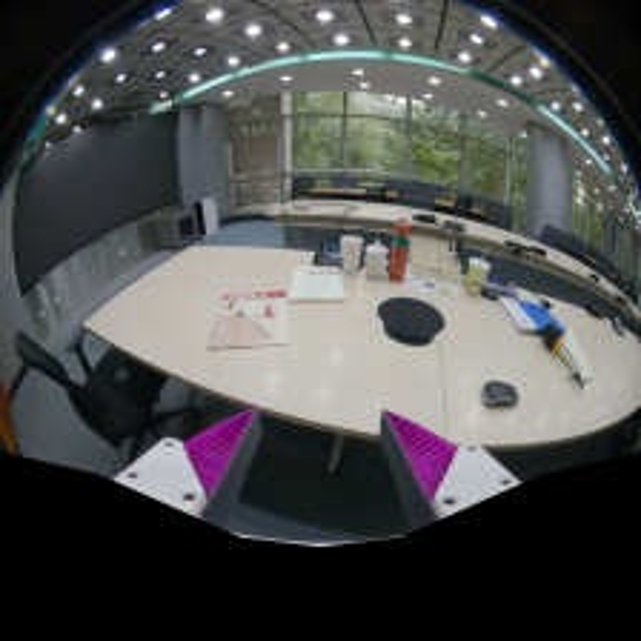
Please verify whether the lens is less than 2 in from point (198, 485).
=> no
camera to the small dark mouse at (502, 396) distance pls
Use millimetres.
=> 424 mm
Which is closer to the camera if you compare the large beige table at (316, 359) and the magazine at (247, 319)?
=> the large beige table
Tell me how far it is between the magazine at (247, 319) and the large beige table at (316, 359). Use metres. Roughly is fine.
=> 0.26 m
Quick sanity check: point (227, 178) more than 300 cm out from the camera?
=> yes
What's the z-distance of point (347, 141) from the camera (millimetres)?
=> 4294 mm
